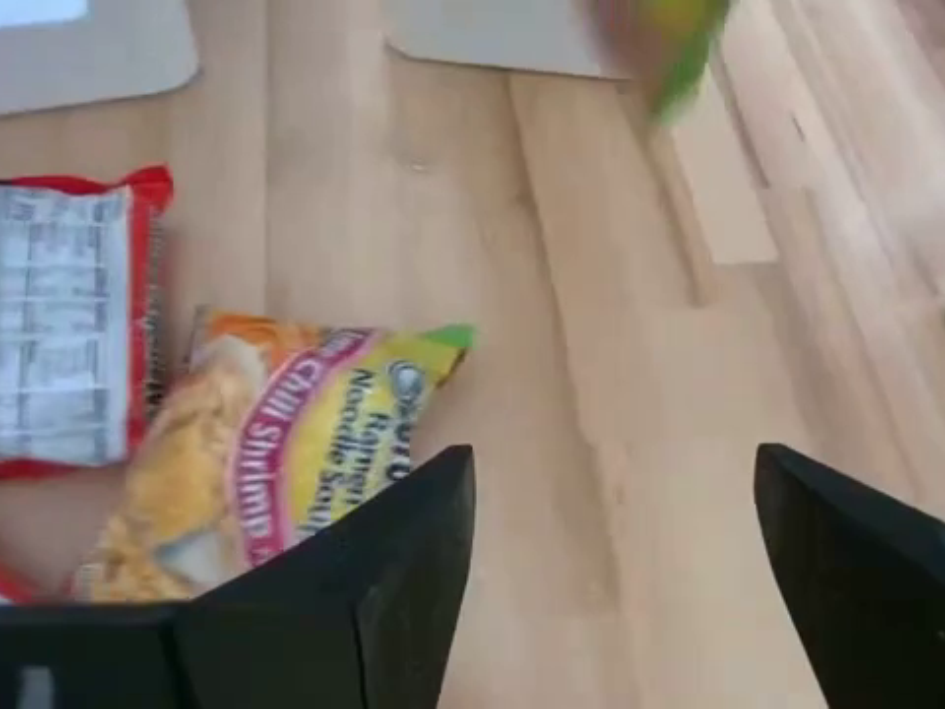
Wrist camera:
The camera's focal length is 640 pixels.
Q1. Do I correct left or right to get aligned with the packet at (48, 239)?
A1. Left!

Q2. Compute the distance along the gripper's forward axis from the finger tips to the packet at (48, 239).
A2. Looks like 0.156 metres.

